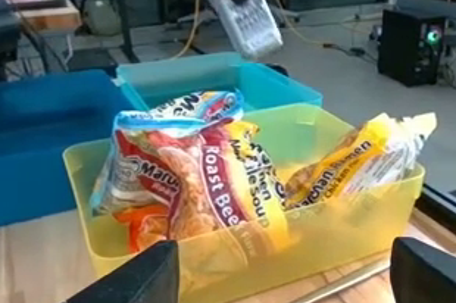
Question: Can you tell how far the yellow snack bag near (x=372, y=159) is from the camera? No need to be exact.
Answer: 33 cm

Question: How long is it, the yellow snack bag near (x=372, y=159)? No need to be exact.
Answer: 11 cm

Question: I need the width of the yellow snack bag near (x=372, y=159). No need to be exact.
Answer: 4 cm

